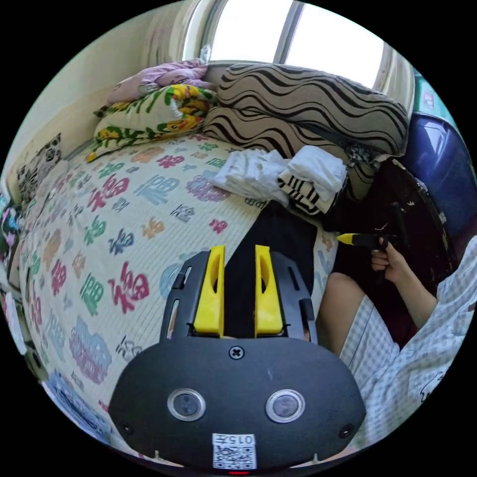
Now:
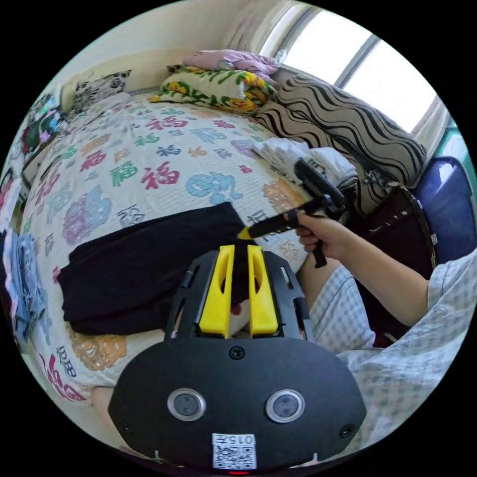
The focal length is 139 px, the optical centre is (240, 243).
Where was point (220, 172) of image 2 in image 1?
[191, 250]
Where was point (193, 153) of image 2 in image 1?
[148, 233]
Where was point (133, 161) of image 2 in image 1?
[93, 273]
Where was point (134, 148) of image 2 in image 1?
[87, 250]
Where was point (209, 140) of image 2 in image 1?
[160, 199]
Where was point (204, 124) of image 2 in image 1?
[149, 173]
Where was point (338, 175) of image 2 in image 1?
[332, 189]
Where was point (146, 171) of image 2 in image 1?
[111, 286]
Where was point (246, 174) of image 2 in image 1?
[221, 233]
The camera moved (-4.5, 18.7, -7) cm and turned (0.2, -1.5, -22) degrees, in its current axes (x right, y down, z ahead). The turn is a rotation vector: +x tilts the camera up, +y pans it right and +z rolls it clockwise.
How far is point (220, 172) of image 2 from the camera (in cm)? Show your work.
Same point in image 1: (191, 250)
Lens distortion: too large to triangulate
Estimated depth ≈ 38.9 cm
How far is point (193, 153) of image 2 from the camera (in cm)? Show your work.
Same point in image 1: (148, 233)
Lens distortion: too large to triangulate
Estimated depth ≈ 39.1 cm
